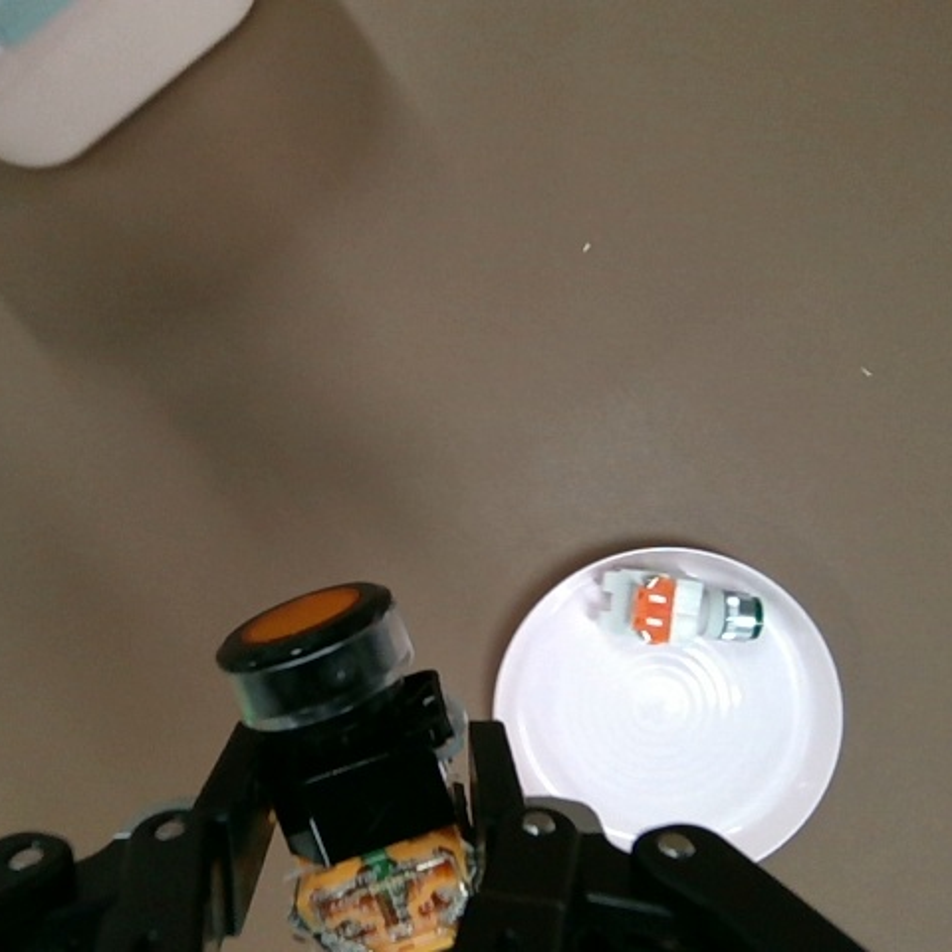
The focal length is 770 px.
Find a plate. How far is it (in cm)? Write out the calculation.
Pixel: (675, 744)
Edges: (497, 684), (842, 715)
Span in pixels = √((842 - 497)² + (715 - 684)²) = 346 px
Actual span ≈ 18.4 cm
Depth = focal length · actual span / span in pixels = 770 · 18.4 / 346 = 40.9 cm
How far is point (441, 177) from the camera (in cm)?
42.8
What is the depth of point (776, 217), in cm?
41.6
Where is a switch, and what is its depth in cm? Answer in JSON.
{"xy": [318, 647], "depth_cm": 13.0}
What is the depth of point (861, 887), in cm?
42.4
